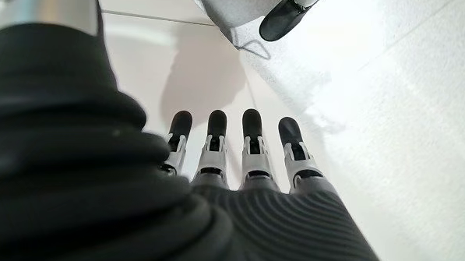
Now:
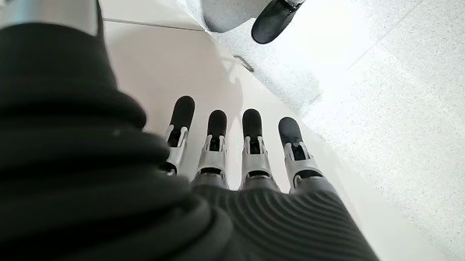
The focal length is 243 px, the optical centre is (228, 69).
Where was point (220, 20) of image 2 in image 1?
[230, 16]
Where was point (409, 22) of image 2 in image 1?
[419, 34]
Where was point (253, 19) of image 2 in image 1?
[262, 17]
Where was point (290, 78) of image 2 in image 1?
[294, 78]
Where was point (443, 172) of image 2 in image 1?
[437, 186]
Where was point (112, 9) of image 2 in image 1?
[123, 2]
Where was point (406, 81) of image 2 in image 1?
[409, 92]
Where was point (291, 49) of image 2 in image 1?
[297, 50]
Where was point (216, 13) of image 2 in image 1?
[227, 8]
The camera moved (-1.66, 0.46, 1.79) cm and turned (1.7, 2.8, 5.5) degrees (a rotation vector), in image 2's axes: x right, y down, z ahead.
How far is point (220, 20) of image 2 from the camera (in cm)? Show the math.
Same point in image 1: (230, 16)
Lens distortion: small
With the camera's turn undone = (230, 16) rotated by (-1.7, -2.8, -5.5) degrees = (213, 24)
Disparity in x = 213 − 220 = -7 px, too small to triangulate
Estimated depth ≈ 58.9 cm
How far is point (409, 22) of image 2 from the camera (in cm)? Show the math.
Same point in image 1: (419, 34)
Lens distortion: too large to triangulate
Estimated depth ≈ 53.8 cm
